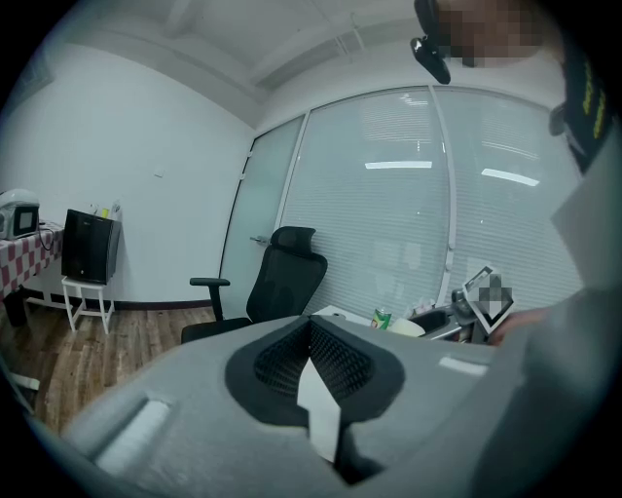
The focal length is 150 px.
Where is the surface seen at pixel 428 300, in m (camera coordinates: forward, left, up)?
(0.432, -0.422, -0.187)

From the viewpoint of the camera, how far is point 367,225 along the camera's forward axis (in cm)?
78.5

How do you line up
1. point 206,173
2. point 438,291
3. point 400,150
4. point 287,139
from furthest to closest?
point 206,173 → point 287,139 → point 400,150 → point 438,291

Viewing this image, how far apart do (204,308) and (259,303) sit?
130.4 centimetres

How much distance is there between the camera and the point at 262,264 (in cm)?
100.4

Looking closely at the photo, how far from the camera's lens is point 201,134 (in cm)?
114.3

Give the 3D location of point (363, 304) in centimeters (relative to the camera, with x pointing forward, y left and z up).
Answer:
(74.7, -28.4, -30.2)

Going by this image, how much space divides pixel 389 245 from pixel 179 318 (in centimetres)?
207.1

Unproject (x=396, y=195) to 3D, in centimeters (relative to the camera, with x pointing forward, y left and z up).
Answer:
(70.6, -46.5, 28.9)

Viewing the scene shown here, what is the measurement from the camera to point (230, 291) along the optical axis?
149.6 cm

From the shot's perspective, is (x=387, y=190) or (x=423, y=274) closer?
(x=423, y=274)

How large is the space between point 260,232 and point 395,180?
43.82 inches

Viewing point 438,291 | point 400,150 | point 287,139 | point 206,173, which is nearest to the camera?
point 438,291

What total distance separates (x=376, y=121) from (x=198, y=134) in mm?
1780

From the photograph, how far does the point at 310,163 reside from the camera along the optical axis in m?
1.055

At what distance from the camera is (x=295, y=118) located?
1.237 metres

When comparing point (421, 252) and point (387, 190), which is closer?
point (421, 252)

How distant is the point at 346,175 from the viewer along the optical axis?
88.2cm

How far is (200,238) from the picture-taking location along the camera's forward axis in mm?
1443

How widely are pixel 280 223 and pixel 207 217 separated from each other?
101.9cm

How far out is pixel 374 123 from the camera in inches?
31.16

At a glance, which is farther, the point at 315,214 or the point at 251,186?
the point at 251,186

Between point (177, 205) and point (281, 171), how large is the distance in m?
1.156
